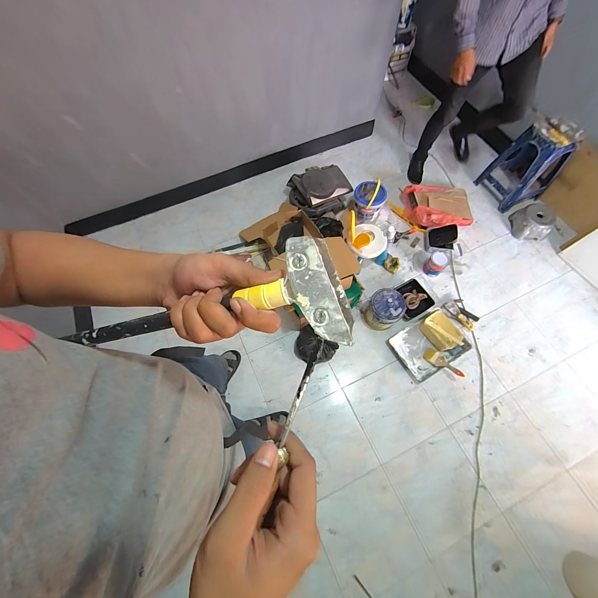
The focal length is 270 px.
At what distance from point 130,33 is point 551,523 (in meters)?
3.040

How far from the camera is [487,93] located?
173.9cm

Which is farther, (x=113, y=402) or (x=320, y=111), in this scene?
(x=320, y=111)

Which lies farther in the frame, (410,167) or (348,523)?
(410,167)

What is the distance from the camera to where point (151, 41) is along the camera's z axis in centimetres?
129.8

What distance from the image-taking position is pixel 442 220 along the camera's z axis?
191.0 centimetres

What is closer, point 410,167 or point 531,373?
point 531,373

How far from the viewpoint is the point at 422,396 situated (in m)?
1.508

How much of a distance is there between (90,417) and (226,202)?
2.124 metres

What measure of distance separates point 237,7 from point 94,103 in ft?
2.913

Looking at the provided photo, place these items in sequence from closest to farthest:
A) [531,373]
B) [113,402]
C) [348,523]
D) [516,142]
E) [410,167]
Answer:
1. [113,402]
2. [348,523]
3. [531,373]
4. [516,142]
5. [410,167]

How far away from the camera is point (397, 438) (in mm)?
1443

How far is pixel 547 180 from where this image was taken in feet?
6.758

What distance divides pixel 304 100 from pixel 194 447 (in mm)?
2247

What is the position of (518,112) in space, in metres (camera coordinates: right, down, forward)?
(1.272, -1.080, 1.571)

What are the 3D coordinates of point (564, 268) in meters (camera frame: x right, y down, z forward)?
(1.878, -0.215, 1.921)

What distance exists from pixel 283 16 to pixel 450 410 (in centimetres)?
229.6

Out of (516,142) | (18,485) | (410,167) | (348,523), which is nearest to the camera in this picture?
(18,485)

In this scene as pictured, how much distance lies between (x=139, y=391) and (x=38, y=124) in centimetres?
192.5

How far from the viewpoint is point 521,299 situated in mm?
1792

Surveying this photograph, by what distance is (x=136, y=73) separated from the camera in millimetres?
1405

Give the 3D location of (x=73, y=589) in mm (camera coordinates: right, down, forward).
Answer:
(-138, 178, 167)

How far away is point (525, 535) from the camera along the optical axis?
1.301 metres
